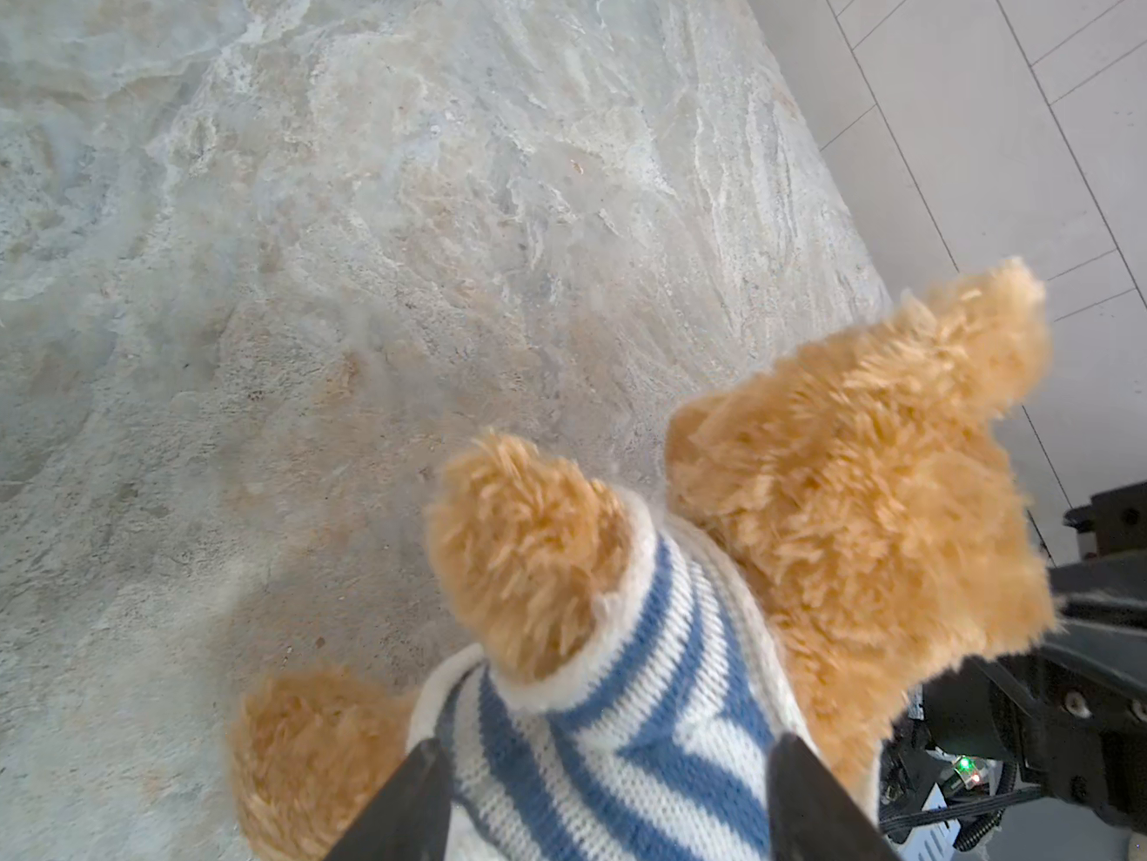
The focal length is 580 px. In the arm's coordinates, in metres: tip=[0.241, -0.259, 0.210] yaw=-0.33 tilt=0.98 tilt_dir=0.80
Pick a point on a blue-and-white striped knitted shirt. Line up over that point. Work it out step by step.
Blue-and-white striped knitted shirt: pixel (610, 821)
Going straight down, the gripper lands at: (349, 718)
Gap right in the image ≈ 0.022 m
Gap up in the image ≈ -0.014 m
Image right, in the arm's axes = (cos(yaw), sin(yaw)) = (cos(-0.33), sin(-0.33)) = (0.946, -0.324)
Image up, in the arm's axes = (-sin(yaw), cos(yaw)) = (0.324, 0.946)
Move = gap right × image right + gap up × image up = 0.022 × (0.946, -0.324) + (-0.014) × (0.324, 0.946) = (0.016, -0.020) m
Goal = tip + move = (0.241, -0.259) + (0.016, -0.020) = (0.257, -0.279) m
Distance to move = √(0.016² + (-0.020)²) = 0.026 m
Lined up before the move (within 0.02 m)? 0.026 ≥ 0.02, so no
